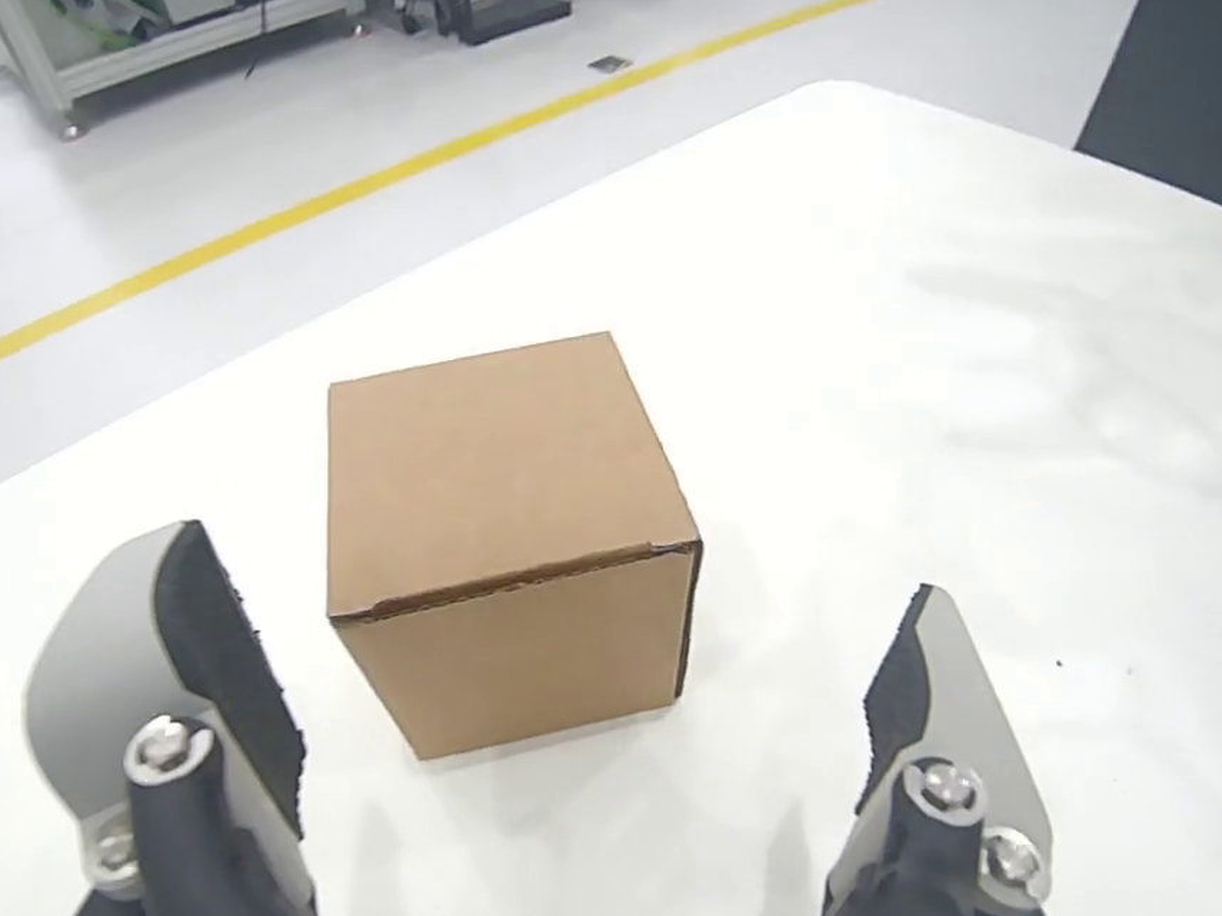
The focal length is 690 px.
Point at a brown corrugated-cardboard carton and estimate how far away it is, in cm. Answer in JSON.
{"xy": [515, 549], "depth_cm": 14.7}
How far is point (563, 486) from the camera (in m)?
0.16
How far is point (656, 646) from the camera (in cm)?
17.9
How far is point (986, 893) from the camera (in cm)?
7.9
